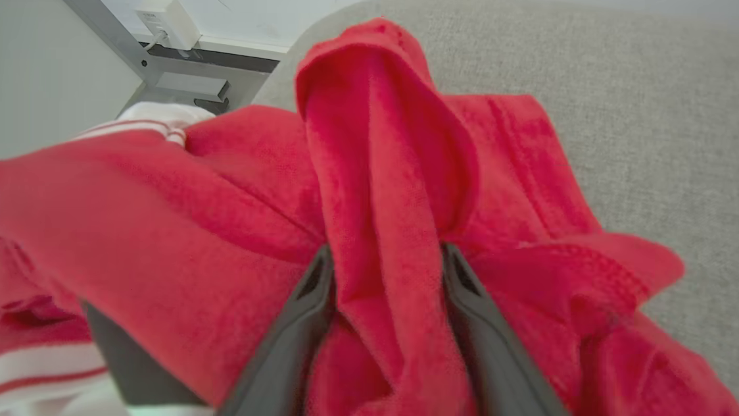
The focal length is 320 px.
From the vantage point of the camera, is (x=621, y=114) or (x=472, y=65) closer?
(x=621, y=114)

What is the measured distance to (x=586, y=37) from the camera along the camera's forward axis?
141 mm

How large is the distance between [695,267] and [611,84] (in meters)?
0.08

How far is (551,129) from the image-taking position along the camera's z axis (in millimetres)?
128

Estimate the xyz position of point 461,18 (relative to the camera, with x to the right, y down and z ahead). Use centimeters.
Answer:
(4.8, -10.0, 16.5)

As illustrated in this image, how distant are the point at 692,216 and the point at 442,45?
0.13 meters

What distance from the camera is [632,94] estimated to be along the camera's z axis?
0.12 m

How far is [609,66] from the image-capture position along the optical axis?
132 millimetres

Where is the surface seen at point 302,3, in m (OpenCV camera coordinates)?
(-0.120, -0.366, 0.571)

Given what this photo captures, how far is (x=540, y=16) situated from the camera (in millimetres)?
154

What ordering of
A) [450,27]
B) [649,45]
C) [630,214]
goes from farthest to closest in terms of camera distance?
1. [450,27]
2. [649,45]
3. [630,214]

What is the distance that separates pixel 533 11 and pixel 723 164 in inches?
4.25

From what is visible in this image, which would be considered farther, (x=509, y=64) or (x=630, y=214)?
(x=509, y=64)

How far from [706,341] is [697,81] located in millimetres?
102

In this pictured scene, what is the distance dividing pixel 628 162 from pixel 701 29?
8.6 cm

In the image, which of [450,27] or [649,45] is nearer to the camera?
[649,45]

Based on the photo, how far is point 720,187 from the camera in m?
0.10

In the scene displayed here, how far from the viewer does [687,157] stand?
0.351 feet

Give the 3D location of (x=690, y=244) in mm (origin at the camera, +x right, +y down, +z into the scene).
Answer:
(101, 12, 96)

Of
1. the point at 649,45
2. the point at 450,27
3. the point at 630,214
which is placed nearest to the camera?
the point at 630,214

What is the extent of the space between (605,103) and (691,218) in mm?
54

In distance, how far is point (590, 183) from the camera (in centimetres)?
11.4

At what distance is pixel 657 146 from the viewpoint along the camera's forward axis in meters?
0.11
